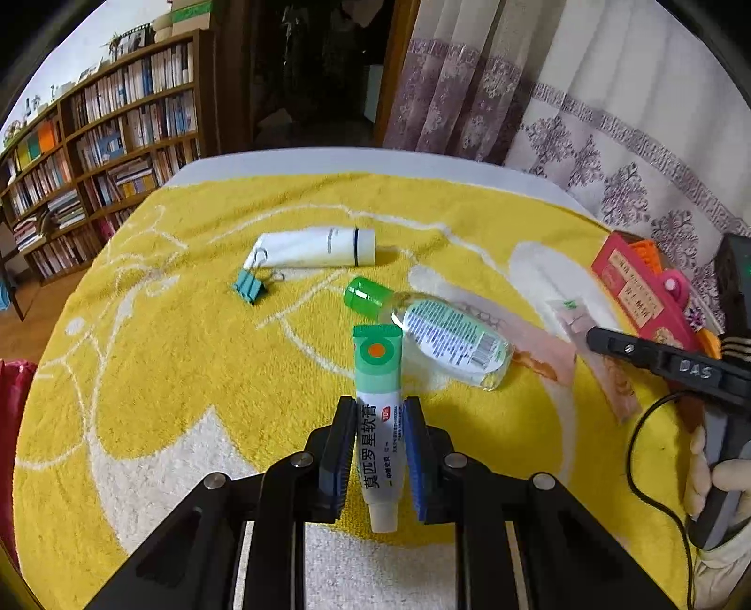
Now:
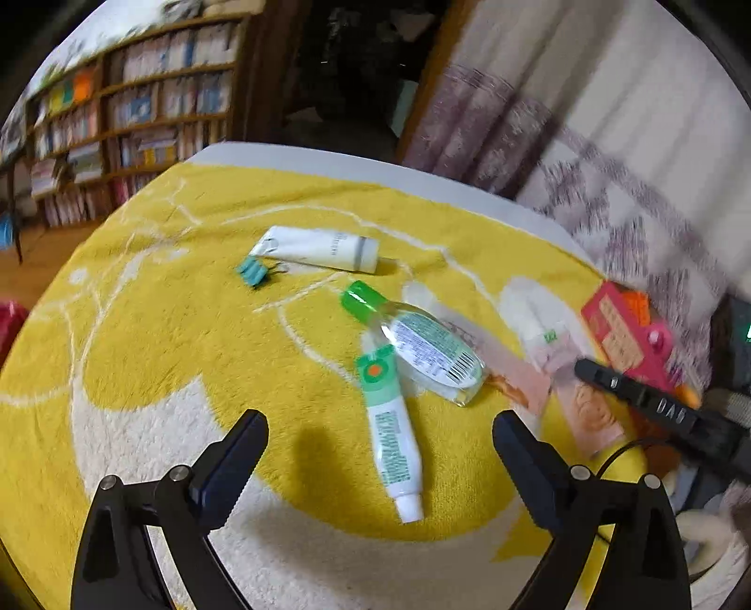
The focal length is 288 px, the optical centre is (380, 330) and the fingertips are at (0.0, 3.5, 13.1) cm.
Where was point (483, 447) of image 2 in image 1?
[518, 429]
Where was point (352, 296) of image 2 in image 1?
[355, 294]
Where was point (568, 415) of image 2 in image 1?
[599, 379]
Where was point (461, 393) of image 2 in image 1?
[488, 377]
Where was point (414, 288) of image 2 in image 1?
[419, 273]
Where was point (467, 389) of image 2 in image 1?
[494, 372]
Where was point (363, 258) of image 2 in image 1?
[360, 250]
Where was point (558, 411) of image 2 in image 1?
[589, 377]
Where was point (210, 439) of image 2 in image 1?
[235, 471]
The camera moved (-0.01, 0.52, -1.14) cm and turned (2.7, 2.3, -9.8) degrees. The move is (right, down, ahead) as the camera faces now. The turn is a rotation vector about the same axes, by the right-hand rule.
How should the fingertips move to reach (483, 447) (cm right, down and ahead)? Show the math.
In image 1: (518, 429)
Lens distortion: too large to triangulate
Depth by eye ≈ 15.5 cm
Right of the camera ≈ 6.2 cm
Down from the camera ≈ 7.0 cm
Offset = (right, down, depth) − fingertips = (6.2, 7.0, 15.5) − (0.0, 3.5, 13.1) = (6.2, 3.5, 2.4) cm
Would the fingertips close on that exact spot? no
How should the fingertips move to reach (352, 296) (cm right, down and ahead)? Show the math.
In image 1: (355, 294)
Lens distortion: small
Corrected for the turn = (355, 294) rotated by (-2.7, -2.3, 9.8) degrees = (349, 303)
Disparity in y = 303 − 296 = 7 px, too small to triangulate
Depth by eye ≈ 18.5 cm
Right of the camera = (x − centre x) × depth ÷ focal length = (352 − 380) × 18.5 ÷ 288 = -1.8 cm
Down from the camera = (y − centre y) × depth ÷ focal length = (296 − 330) × 18.5 ÷ 288 = -2.2 cm
Offset = (right, down, depth) − fingertips = (-1.8, -2.2, 18.5) − (0.0, 3.5, 13.1) = (-1.8, -5.7, 5.4) cm
Would the fingertips close on that exact spot? no
